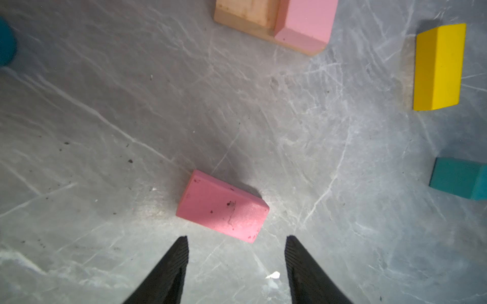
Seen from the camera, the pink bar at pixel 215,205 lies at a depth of 5 in.
